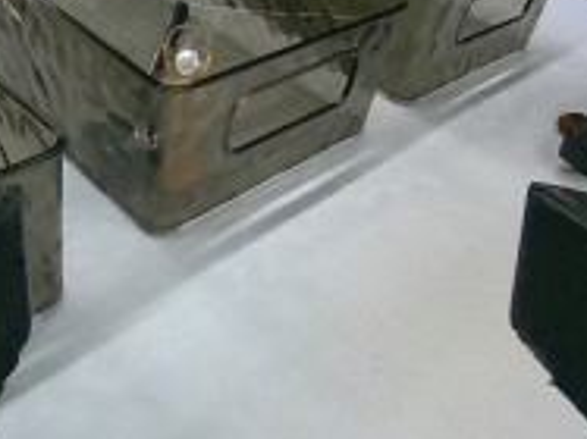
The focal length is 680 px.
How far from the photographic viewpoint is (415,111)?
0.408m

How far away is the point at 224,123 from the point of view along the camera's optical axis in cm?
27.4

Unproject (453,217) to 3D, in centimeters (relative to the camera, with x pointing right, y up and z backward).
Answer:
(7.6, 0.1, -34.1)

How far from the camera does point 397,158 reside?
0.369m

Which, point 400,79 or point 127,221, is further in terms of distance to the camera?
point 400,79

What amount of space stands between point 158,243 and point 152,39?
176 millimetres

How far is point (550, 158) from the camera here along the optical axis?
39.6cm

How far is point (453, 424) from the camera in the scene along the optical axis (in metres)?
0.254

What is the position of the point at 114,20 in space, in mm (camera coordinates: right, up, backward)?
(-116, 129, -423)

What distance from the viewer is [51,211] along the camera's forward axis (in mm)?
220

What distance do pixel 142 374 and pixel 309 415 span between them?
0.198 ft

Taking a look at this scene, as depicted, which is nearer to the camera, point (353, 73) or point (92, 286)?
point (92, 286)

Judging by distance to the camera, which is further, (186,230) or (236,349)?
(186,230)

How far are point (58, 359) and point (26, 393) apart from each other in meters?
0.017

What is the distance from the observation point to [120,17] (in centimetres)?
42.7

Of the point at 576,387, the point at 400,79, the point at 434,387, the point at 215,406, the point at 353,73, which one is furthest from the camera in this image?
the point at 400,79

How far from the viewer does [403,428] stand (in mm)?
250

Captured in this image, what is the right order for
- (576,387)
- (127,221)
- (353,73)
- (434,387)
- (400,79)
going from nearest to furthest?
1. (576,387)
2. (434,387)
3. (127,221)
4. (353,73)
5. (400,79)

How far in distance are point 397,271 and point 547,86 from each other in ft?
0.726

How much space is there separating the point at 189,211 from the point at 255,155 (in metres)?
0.040

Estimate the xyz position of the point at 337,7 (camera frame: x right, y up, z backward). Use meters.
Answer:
(0.023, 0.113, -0.360)

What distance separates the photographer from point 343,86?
347 millimetres

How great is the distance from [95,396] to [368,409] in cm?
9.7
